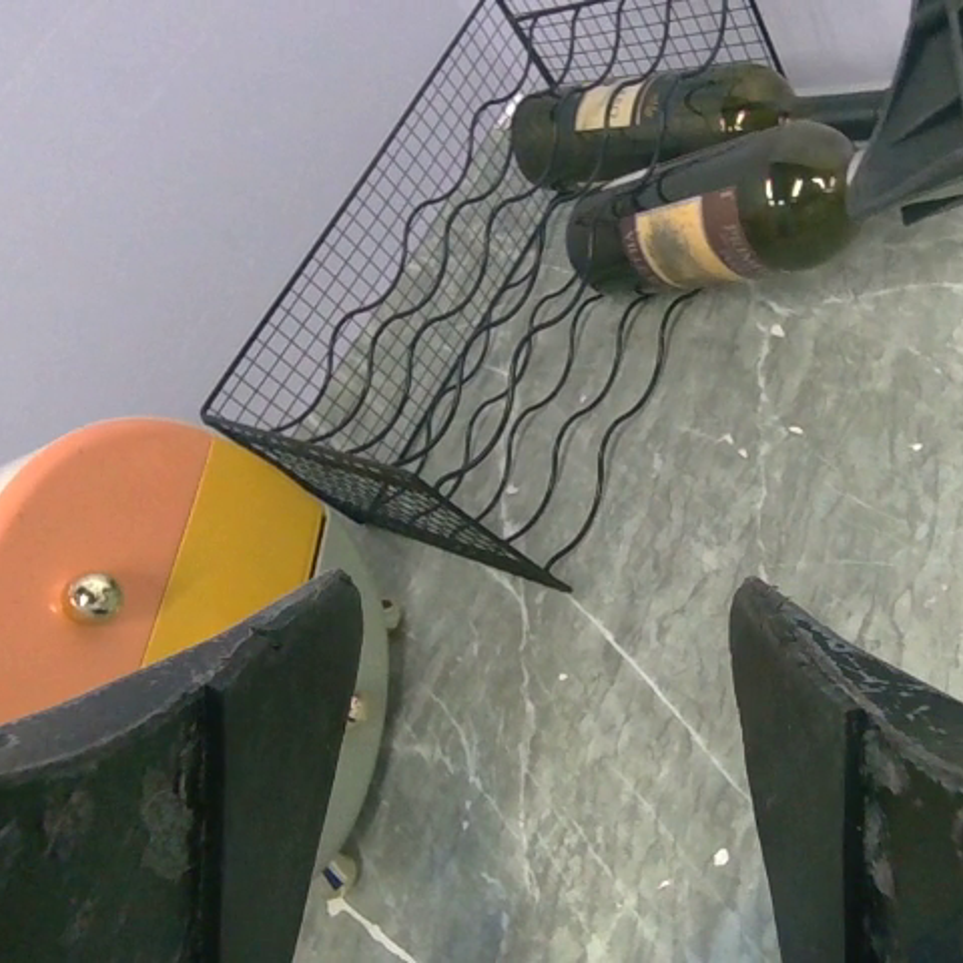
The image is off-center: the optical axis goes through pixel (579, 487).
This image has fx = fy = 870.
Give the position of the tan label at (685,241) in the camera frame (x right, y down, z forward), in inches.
(2.3, -5.4, 19.1)
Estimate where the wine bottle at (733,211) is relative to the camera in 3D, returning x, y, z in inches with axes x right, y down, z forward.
(3.2, -5.7, 17.9)
